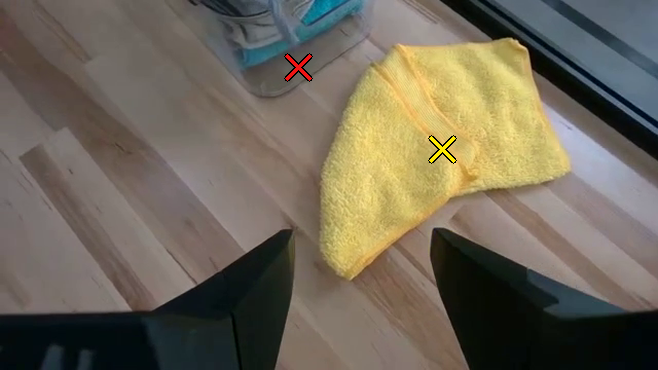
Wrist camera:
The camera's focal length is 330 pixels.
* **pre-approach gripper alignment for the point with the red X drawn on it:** Left by 2 inches / up by 2 inches
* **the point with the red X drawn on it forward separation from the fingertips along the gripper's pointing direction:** 10 inches
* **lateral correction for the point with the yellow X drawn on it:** Right
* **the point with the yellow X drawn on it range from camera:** 11 inches
